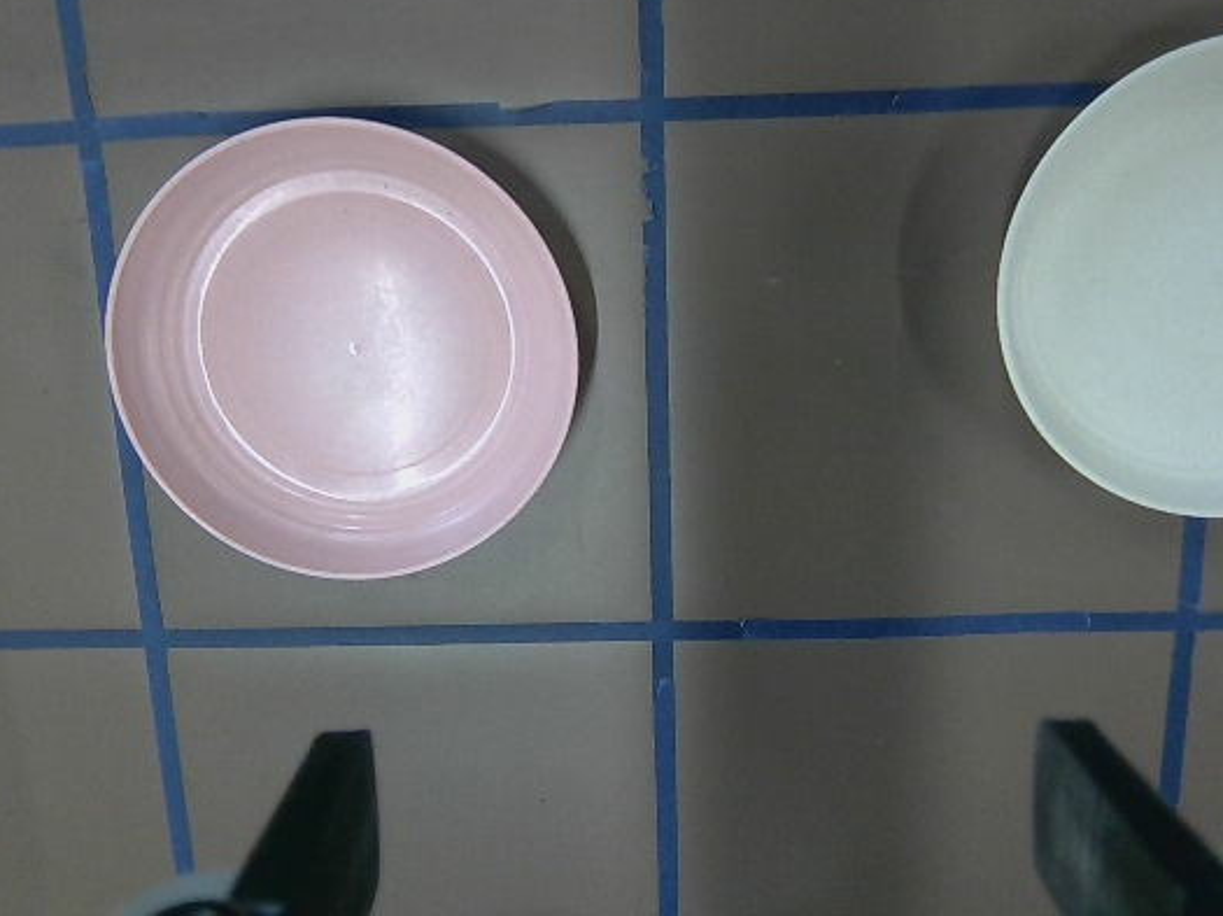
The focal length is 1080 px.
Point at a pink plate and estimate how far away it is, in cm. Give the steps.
Position in the image: (341, 334)
Edge pixels: (108, 348), (576, 348)
Span in pixels = 576 - 108 = 468 px
Physical span ~ 20.2 cm
Depth = focal length * physical span / span in pixels = 1080 * 20.2 / 468 = 46.6 cm
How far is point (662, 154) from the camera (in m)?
0.46
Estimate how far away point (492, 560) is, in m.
0.51
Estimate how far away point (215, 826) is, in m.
0.55
